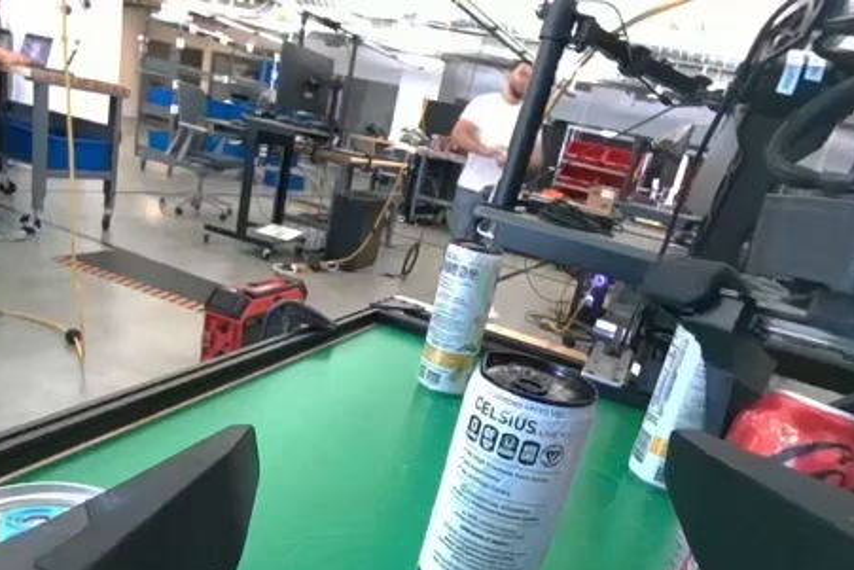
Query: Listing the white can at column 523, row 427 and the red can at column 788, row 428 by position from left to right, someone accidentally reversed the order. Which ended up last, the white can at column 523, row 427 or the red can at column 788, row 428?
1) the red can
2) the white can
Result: 2
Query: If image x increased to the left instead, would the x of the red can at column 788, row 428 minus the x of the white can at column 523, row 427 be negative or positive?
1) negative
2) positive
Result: 1
